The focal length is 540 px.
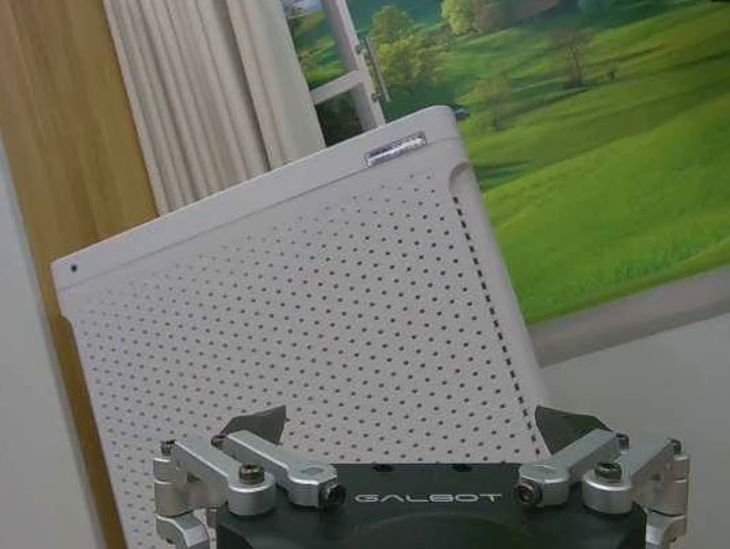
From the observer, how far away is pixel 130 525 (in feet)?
2.17

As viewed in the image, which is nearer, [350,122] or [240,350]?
[240,350]

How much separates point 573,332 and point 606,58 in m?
0.53

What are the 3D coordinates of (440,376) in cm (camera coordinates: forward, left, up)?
(56.6, -8.1, -10.9)

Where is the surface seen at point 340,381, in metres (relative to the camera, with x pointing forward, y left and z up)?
(0.595, 0.027, -0.120)

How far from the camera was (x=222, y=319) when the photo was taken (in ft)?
2.09

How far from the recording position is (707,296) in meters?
0.95

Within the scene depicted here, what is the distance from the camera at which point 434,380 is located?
56.8cm

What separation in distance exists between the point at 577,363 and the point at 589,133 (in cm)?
44.6

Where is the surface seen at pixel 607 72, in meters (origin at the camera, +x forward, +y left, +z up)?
(1.019, -0.465, 0.387)

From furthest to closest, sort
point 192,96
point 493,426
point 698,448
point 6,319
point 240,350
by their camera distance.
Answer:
point 192,96 → point 698,448 → point 6,319 → point 240,350 → point 493,426

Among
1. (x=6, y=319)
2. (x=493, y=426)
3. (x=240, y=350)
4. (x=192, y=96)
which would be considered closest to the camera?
(x=493, y=426)

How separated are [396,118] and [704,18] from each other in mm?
600

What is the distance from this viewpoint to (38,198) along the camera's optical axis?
2.672 feet

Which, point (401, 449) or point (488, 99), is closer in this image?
point (401, 449)

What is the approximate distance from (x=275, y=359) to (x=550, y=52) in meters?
0.83

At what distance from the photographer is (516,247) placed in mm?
1053

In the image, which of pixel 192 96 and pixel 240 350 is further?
pixel 192 96

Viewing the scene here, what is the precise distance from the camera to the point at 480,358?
55.6 centimetres

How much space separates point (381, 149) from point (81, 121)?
0.65m

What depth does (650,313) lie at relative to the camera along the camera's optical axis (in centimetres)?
98.1

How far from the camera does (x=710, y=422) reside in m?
0.95

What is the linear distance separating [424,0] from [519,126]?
0.34 m
